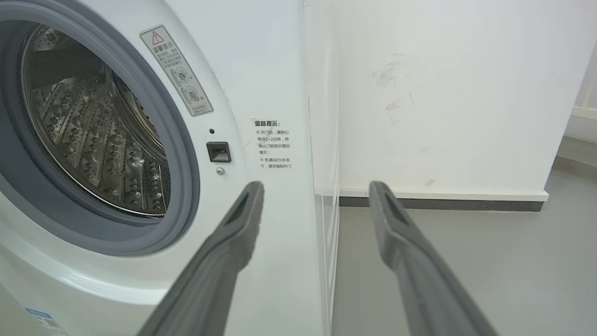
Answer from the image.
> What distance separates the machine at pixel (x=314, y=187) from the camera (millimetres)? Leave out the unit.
268
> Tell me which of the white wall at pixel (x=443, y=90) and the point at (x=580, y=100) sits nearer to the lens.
white wall at pixel (x=443, y=90)
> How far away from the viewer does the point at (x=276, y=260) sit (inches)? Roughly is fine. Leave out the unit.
13
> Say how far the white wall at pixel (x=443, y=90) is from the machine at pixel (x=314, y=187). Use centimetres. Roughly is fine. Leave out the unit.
68
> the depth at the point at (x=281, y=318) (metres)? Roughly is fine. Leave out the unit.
0.38
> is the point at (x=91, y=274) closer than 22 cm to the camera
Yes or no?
no
